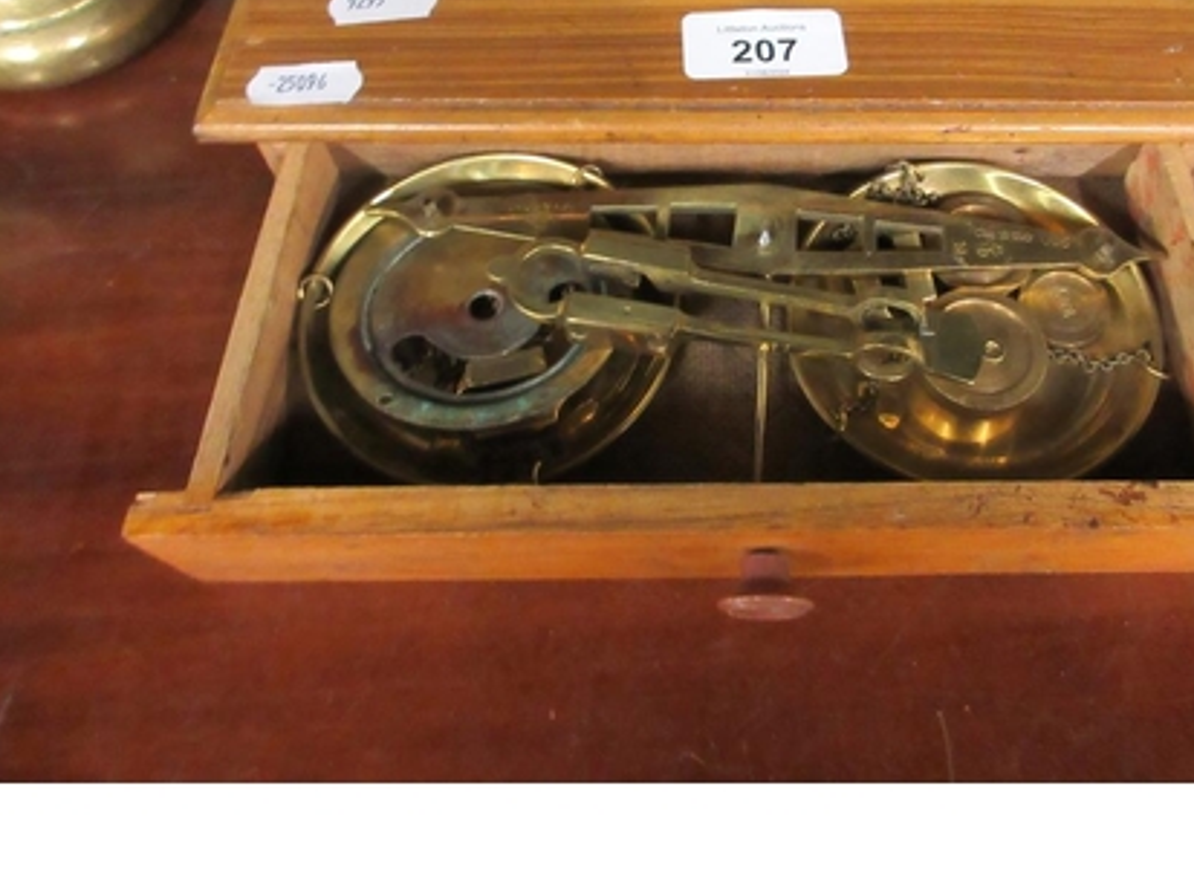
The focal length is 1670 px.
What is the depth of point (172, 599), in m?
0.364
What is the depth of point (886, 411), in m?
0.378
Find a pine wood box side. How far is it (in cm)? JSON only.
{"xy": [732, 510], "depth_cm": 33.4}
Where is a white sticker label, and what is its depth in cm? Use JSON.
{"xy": [764, 44], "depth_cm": 39.3}
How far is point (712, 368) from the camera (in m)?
0.393
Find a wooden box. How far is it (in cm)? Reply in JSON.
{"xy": [594, 70], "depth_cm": 38.7}
